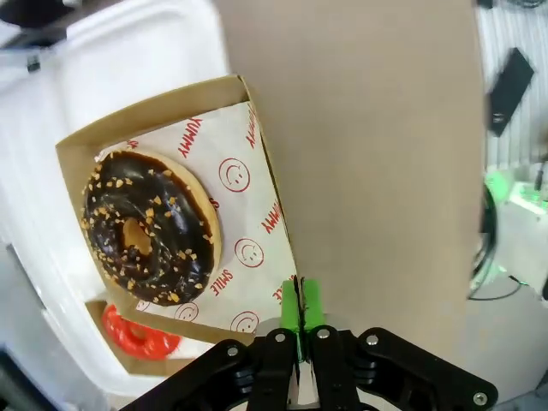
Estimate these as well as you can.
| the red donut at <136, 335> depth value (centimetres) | 30.7 |
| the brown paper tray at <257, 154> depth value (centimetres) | 14.9 |
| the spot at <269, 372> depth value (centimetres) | 8.8 |
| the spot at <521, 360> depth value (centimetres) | 96.7 |
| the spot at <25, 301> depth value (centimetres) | 30.7 |
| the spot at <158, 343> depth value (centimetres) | 30.8 |
